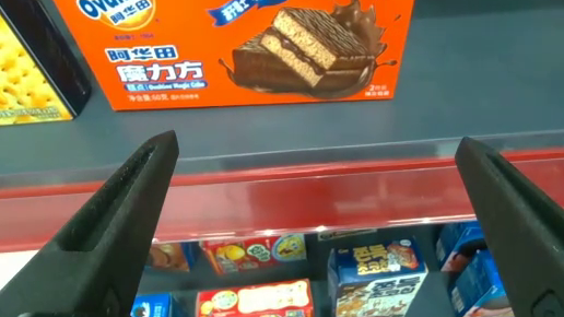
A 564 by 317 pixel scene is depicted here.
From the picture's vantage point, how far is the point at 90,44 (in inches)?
7.26

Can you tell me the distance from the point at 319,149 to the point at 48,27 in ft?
0.526

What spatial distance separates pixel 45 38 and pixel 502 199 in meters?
0.222

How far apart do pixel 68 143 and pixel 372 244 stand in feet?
1.034

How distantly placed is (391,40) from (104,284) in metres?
0.163

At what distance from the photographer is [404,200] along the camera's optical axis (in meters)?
0.185

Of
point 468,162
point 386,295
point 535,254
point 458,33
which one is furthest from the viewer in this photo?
point 386,295

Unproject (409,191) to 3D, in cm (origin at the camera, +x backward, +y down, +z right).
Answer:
(-18.3, 1.7, 6.6)

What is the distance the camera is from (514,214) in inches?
3.61

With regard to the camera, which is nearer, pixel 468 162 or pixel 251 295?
pixel 468 162

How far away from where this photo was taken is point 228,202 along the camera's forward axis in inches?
7.31

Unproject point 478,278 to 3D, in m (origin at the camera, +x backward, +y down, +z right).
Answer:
(-0.419, 0.143, 0.234)

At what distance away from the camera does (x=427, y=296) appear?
1.585ft

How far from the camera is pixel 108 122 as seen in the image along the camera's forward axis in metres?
0.212

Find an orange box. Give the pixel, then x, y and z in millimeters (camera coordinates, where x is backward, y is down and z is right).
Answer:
(267,32), at (-178, -62, -7)

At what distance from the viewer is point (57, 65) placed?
0.201 m

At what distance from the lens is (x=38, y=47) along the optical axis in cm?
18.8

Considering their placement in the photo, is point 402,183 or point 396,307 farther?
point 396,307
